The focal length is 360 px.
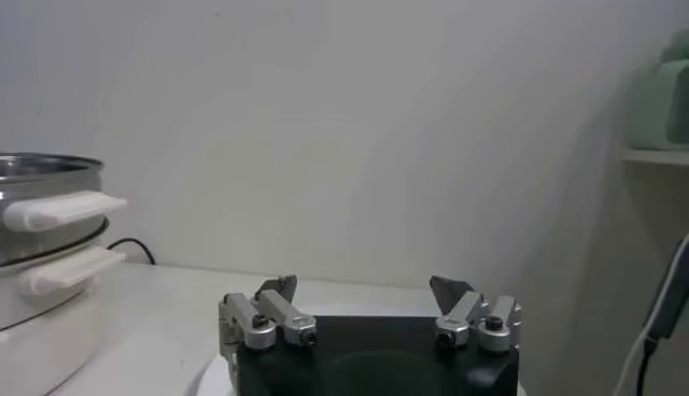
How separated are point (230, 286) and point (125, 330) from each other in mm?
175

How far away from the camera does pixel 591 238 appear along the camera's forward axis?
0.624 meters

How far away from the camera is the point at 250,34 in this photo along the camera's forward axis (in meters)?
0.606

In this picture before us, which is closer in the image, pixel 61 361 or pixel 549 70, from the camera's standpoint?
pixel 61 361

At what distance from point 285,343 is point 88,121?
713mm

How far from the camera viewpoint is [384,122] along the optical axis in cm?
61.2

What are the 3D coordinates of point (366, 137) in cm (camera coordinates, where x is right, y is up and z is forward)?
(3.1, 11.2, 61.9)

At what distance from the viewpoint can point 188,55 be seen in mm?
620

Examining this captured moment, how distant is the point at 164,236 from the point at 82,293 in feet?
1.024

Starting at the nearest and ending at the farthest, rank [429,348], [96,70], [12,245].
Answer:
[429,348], [12,245], [96,70]

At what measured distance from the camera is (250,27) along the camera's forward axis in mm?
604

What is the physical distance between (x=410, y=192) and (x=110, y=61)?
58.5 centimetres

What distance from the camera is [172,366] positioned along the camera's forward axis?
398mm

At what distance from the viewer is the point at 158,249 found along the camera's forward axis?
2.237ft

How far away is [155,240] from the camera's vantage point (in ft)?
2.232

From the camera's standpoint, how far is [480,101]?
596 millimetres

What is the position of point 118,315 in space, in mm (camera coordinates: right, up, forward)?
(-317, -157, 489)

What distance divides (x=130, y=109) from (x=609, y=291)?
0.926 m

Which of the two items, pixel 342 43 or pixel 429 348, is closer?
pixel 429 348

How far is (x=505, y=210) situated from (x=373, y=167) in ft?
0.804

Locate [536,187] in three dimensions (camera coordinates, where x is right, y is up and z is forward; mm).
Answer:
(326, 25, 616)

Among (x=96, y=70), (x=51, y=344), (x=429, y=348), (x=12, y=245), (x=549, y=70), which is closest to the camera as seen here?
(x=429, y=348)

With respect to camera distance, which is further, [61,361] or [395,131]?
[395,131]
